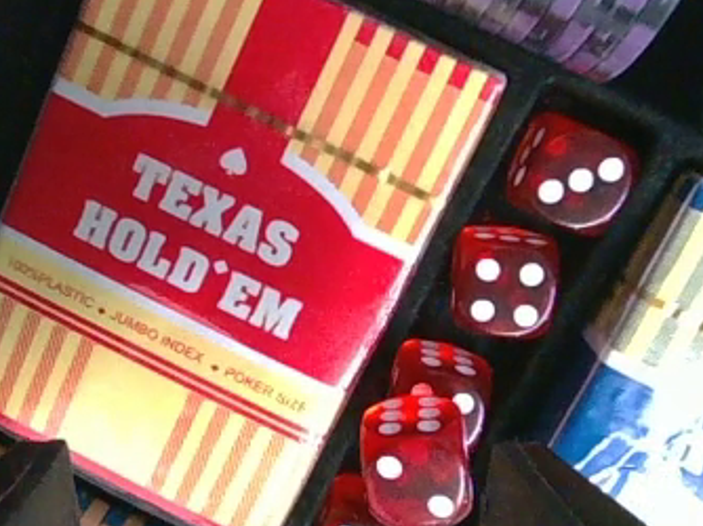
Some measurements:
Prompt: Picture the gripper moving 100 mm forward the way it points: would its fingertips end up past the translucent red die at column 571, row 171? Format: JSON
Response: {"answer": true}

Prompt: What displacement of the translucent red die at column 571, row 171, in camera-frame left/right, up/down and forward/back, would make it coincide with the red-and-yellow striped card box at column 245, row 160? Report lengths in millimetres. Use signs: + is right and up and forward. Format: JSON
Response: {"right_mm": -51, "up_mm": 2, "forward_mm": 1}

